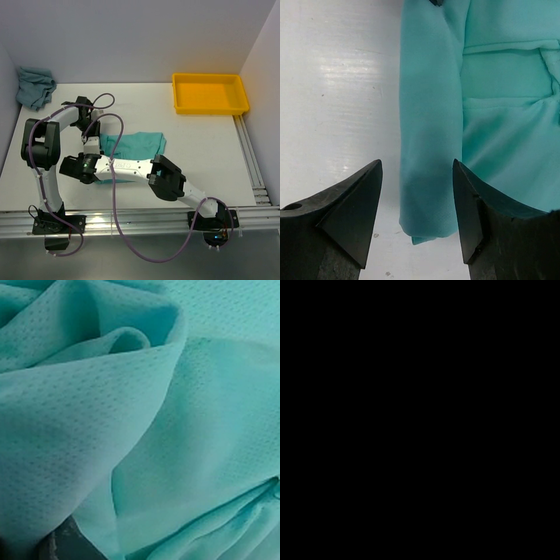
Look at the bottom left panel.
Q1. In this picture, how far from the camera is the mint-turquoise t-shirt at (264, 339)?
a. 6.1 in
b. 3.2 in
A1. a. 6.1 in

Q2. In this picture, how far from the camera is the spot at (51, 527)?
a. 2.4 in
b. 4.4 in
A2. b. 4.4 in

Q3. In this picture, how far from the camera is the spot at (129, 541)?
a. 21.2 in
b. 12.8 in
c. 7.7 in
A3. c. 7.7 in

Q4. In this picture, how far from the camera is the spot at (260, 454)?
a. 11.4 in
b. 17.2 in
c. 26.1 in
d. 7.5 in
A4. d. 7.5 in

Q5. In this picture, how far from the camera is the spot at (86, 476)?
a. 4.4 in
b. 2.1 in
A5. a. 4.4 in

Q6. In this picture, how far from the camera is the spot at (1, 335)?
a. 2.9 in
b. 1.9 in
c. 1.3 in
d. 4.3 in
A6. d. 4.3 in

